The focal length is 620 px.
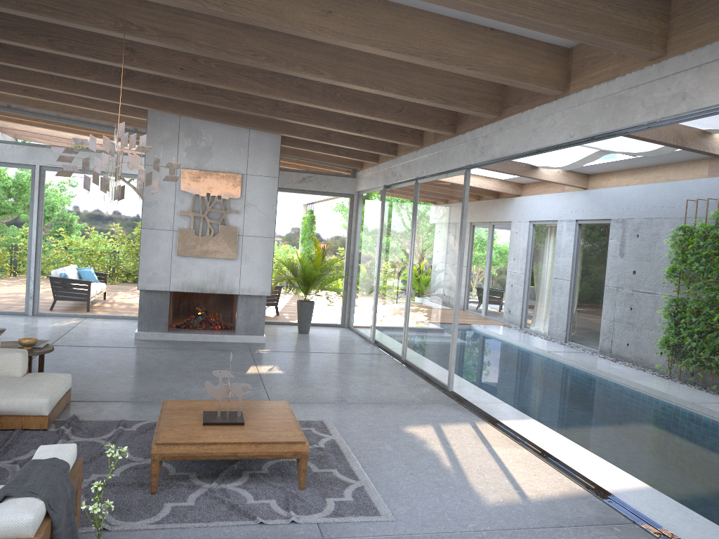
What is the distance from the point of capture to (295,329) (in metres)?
11.8

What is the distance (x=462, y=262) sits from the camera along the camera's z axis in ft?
24.8

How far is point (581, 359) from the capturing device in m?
10.7

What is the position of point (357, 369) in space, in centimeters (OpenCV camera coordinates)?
(-3, 138, 857)

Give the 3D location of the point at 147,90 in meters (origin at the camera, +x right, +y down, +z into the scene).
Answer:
(-2.63, -2.23, 7.74)

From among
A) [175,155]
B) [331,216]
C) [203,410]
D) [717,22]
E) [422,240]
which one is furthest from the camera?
[331,216]

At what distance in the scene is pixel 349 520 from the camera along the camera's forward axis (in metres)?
3.93

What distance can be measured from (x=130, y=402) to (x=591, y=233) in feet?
30.0

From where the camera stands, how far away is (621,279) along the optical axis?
10957 mm

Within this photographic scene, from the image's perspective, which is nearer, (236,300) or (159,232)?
(159,232)

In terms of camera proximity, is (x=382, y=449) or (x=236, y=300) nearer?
(x=382, y=449)

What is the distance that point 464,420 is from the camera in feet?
21.1

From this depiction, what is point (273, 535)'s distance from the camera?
367 centimetres

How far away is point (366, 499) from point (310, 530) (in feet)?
1.97

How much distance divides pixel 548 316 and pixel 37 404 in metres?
10.6

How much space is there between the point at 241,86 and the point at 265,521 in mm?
4758

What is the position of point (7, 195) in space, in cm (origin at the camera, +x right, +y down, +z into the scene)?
(-620, -131, 1097)

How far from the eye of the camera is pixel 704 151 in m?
7.87

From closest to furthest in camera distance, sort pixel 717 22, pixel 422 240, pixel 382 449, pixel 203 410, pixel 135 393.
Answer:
pixel 717 22
pixel 203 410
pixel 382 449
pixel 135 393
pixel 422 240

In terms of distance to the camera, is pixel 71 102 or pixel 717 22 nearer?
pixel 717 22

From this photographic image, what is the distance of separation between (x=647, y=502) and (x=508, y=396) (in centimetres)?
328

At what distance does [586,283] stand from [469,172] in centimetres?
567

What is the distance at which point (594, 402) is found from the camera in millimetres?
7913
